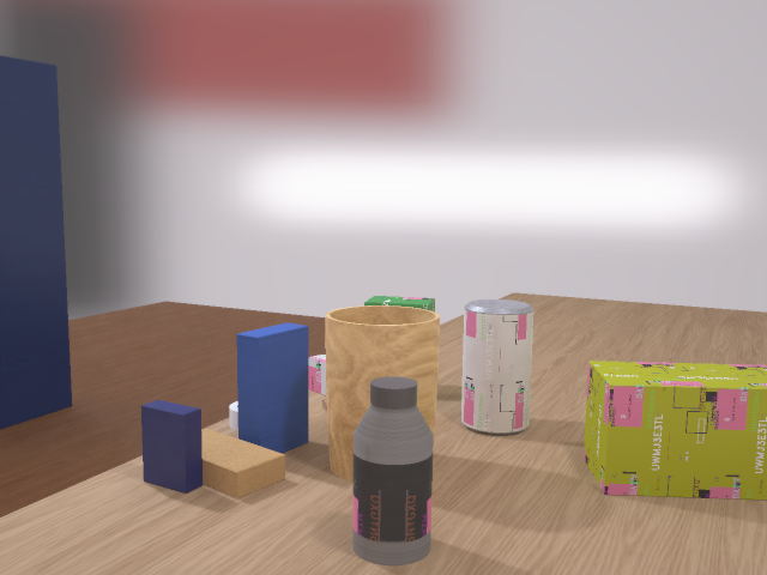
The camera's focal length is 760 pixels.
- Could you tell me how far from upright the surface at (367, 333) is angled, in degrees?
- 0°
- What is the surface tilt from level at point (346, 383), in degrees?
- 89°
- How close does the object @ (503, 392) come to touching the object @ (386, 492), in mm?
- 211 mm
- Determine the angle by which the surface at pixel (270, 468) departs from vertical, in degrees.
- 0°
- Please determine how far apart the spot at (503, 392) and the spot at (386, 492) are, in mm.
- 266 mm
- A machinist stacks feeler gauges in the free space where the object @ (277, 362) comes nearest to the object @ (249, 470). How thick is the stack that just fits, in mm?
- 8 mm
